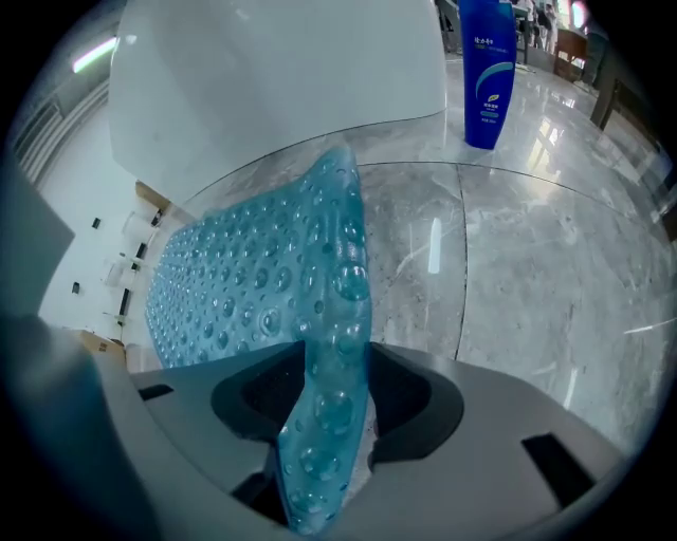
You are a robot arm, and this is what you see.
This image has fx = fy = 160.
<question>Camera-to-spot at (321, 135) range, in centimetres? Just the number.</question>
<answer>26.1</answer>
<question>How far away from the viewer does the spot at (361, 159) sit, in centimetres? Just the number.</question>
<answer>19.0</answer>
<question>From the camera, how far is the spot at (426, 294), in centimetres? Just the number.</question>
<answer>10.6</answer>
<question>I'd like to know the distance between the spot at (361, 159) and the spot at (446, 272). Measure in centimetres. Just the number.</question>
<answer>17.9</answer>
